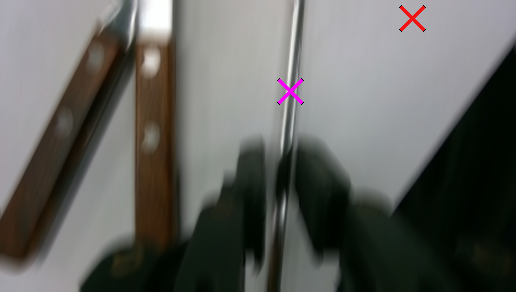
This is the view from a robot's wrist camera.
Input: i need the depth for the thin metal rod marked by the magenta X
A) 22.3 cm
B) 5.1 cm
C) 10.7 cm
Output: C) 10.7 cm
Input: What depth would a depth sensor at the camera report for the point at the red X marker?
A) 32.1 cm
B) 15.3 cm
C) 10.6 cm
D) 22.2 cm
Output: C) 10.6 cm
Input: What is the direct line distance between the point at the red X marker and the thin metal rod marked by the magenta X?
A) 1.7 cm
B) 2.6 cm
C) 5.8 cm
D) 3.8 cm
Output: C) 5.8 cm
